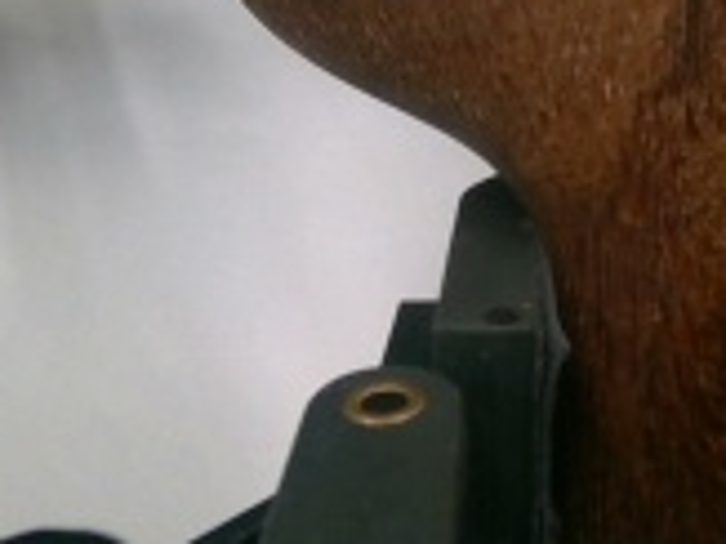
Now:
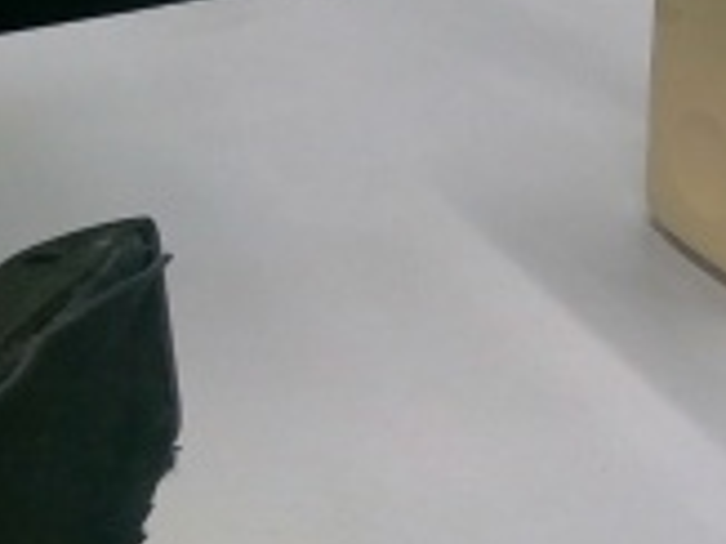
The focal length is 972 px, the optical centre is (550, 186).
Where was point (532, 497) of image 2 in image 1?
hidden
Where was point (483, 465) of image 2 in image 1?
hidden
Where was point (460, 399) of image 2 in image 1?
hidden
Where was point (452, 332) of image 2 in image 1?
hidden
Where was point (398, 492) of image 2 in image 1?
hidden
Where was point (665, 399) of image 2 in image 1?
out of view
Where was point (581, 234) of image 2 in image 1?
out of view
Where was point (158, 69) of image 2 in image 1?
out of view
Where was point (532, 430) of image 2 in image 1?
hidden
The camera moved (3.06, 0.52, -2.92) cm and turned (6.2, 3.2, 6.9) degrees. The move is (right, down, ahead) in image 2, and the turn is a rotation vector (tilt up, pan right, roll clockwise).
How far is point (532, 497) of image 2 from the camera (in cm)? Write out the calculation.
Same point in image 1: hidden, so can't triangulate
Depth by eye ≈ 24.1 cm
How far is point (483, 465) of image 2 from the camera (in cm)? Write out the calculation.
Same point in image 1: hidden, so can't triangulate
Depth by eye ≈ 24.9 cm
